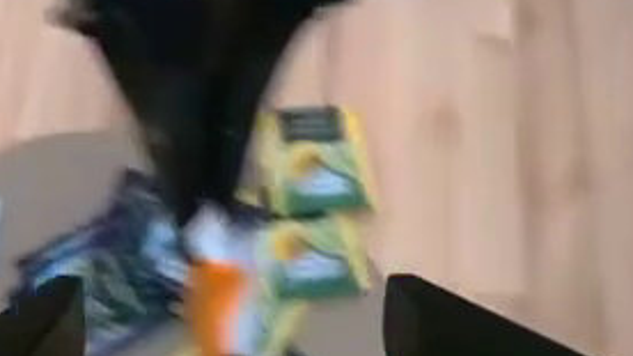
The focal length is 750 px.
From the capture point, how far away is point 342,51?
52.9cm

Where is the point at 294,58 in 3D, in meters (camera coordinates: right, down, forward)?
(-0.017, -0.082, 0.517)

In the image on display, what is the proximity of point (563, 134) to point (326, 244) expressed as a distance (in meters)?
0.19

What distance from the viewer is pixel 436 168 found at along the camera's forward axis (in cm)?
51.1

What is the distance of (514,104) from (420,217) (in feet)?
0.37

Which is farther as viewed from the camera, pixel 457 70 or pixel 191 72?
pixel 457 70

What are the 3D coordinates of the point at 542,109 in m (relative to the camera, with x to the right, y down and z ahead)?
(0.151, -0.047, 0.549)

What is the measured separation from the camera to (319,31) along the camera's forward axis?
20.92 inches

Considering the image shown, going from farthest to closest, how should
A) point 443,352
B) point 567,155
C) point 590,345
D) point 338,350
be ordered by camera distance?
point 567,155
point 590,345
point 338,350
point 443,352

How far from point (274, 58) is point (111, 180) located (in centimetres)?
28.6

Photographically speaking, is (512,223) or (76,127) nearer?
(76,127)

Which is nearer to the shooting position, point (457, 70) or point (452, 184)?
point (452, 184)

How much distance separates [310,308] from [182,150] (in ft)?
0.92

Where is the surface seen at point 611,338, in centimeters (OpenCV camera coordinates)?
(17.6, 9.9, 49.6)

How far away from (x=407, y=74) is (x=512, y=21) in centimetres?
9.6

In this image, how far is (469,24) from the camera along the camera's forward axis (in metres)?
0.56

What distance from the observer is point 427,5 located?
56.1cm

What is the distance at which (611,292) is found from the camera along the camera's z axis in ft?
1.67

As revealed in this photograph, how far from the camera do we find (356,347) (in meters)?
0.45

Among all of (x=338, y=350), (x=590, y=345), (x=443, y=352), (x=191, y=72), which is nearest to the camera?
(x=443, y=352)

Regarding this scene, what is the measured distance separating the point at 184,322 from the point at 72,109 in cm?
15.6

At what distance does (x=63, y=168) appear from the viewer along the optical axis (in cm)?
44.5

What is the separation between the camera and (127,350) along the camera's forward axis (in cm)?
41.4
